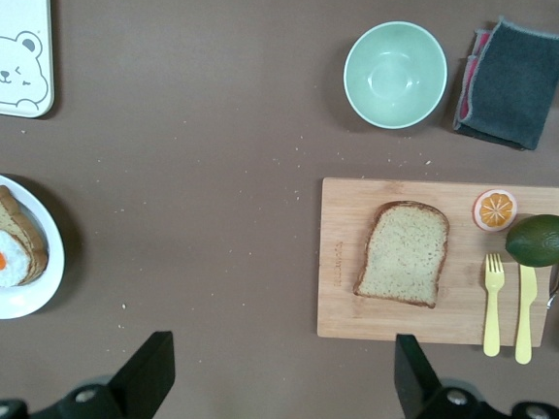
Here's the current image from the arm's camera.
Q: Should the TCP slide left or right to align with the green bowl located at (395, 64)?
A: right
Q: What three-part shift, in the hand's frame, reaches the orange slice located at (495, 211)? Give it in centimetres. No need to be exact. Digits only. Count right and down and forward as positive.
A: (26, -1, 34)
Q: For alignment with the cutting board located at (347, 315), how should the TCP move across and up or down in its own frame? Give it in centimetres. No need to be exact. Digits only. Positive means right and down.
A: (7, 14)
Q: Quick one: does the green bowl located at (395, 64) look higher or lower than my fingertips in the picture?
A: higher
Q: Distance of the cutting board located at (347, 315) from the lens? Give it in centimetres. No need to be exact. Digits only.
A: 55
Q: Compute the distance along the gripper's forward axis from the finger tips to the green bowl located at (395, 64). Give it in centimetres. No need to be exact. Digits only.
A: 33
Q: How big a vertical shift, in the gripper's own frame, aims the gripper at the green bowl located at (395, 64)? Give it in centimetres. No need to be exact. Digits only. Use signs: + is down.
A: -20
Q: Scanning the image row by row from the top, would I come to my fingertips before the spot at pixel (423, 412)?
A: yes
